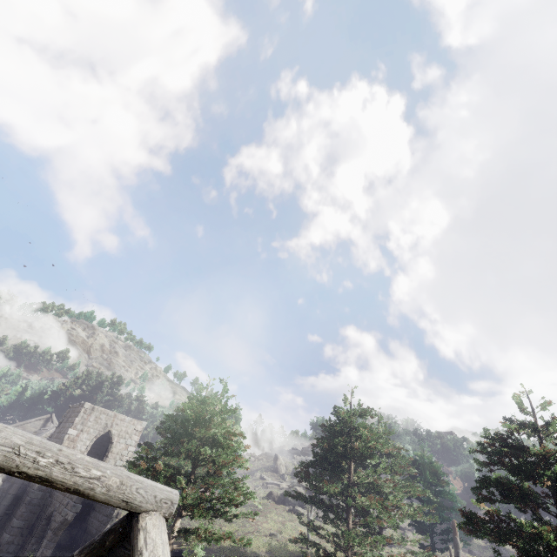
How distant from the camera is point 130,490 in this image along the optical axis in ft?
13.9

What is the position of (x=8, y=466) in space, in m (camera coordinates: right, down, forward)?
(-3.40, 2.36, 3.50)

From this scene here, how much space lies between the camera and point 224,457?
34.8 feet

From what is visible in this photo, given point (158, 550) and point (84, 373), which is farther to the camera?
point (84, 373)

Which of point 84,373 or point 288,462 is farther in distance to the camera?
point 288,462

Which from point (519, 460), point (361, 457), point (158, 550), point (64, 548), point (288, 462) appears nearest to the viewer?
point (158, 550)

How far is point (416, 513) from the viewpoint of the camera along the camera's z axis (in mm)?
17375

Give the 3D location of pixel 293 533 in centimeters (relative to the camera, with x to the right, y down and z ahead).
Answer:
(160, 2684, 2927)

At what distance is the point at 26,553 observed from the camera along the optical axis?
18109 mm

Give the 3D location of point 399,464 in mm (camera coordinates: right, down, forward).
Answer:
(8528, 13146, 19703)

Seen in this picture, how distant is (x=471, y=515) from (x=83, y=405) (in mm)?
27941

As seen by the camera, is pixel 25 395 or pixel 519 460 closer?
pixel 519 460

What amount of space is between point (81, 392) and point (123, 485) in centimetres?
6394

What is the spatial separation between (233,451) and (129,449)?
20.2 metres

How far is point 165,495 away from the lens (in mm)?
4531

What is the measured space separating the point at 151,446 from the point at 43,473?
18.4 meters

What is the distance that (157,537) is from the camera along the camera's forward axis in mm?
3977

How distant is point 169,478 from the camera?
34.5ft

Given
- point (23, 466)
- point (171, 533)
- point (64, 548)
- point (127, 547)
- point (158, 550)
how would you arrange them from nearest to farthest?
point (23, 466), point (158, 550), point (127, 547), point (171, 533), point (64, 548)

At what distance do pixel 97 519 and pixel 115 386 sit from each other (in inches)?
1608

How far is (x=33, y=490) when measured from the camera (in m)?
20.6

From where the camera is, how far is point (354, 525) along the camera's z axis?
701 inches

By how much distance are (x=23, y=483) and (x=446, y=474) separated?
1431 inches
